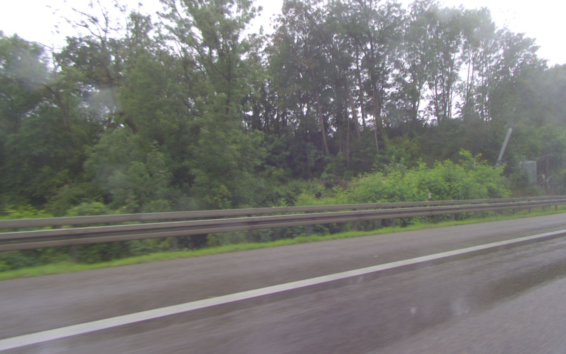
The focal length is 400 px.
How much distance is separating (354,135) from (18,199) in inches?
1390

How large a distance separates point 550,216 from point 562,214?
106 inches

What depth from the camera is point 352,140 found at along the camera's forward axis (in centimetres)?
4863

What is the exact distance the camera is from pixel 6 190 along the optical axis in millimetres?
40452

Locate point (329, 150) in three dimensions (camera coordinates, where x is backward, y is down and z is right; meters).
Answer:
(-52.96, -3.39, 6.32)

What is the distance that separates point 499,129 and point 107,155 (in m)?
36.1

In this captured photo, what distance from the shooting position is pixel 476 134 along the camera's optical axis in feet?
135

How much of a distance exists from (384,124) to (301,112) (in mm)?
10781

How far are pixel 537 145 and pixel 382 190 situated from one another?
27071 millimetres

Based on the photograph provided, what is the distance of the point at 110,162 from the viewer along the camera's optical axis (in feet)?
83.9

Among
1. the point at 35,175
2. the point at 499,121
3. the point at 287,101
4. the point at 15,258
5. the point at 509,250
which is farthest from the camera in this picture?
the point at 287,101

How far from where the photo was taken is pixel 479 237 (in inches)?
434

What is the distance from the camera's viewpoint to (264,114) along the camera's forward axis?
56.7m

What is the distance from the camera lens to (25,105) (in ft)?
139

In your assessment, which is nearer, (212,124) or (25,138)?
(212,124)

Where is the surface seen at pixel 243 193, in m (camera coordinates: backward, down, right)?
(-21.48, 0.87, -2.08)

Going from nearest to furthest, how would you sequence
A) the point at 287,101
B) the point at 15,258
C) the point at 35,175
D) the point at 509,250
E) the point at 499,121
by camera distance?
the point at 509,250, the point at 15,258, the point at 499,121, the point at 35,175, the point at 287,101

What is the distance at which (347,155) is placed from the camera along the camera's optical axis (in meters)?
47.2

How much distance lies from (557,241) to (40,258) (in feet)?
47.1

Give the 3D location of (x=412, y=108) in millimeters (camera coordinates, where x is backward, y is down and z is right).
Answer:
(-46212, -7812, 15287)

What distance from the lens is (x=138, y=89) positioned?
2481cm

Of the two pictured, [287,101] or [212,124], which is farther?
[287,101]

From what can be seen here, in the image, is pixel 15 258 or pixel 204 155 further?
pixel 204 155
